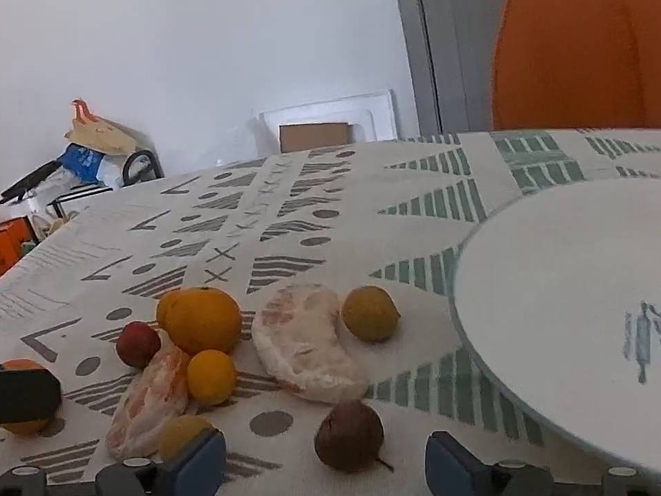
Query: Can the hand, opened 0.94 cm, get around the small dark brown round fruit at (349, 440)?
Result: No
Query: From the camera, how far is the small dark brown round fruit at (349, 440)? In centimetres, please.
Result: 17.9 cm
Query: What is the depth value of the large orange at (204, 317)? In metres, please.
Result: 0.245 m
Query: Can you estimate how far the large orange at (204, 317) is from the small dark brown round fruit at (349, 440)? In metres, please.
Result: 0.104 m
